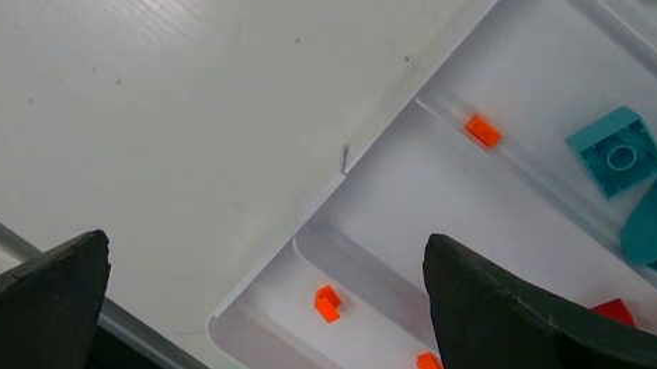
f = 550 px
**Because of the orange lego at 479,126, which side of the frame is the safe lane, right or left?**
left

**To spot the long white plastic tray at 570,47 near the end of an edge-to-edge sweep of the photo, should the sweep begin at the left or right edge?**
left

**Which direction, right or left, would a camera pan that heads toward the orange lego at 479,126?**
right

